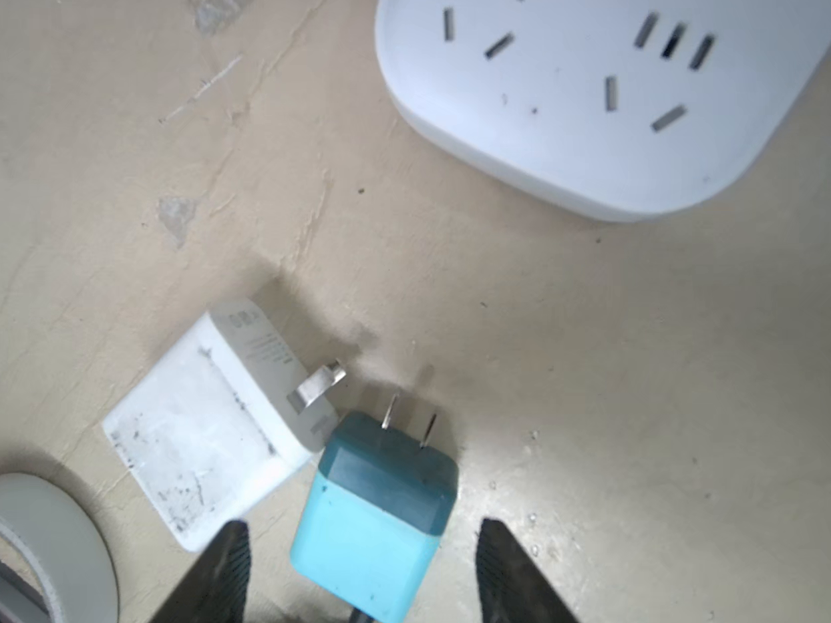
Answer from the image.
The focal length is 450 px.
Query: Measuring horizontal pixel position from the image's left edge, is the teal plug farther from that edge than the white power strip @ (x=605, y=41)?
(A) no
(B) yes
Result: (A) no
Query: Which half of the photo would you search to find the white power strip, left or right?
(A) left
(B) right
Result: (B) right
